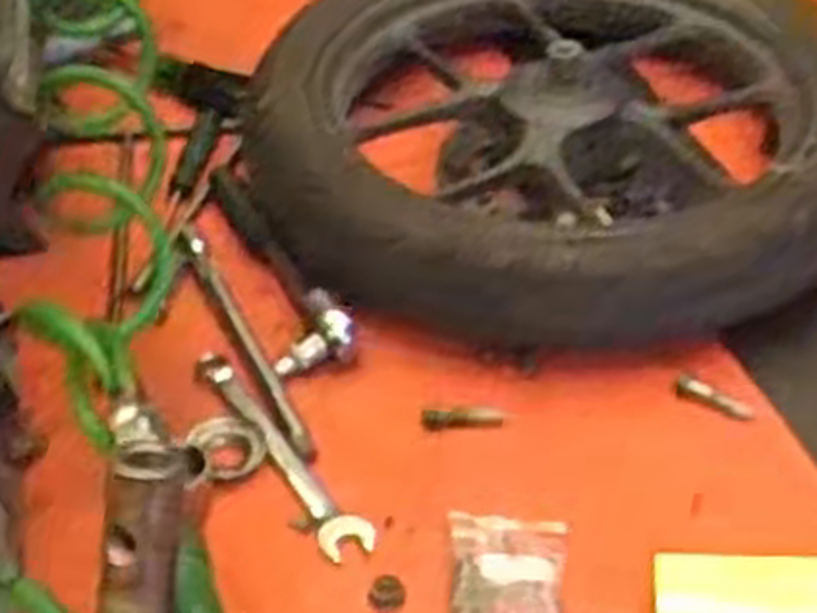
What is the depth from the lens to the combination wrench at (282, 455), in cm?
91.8
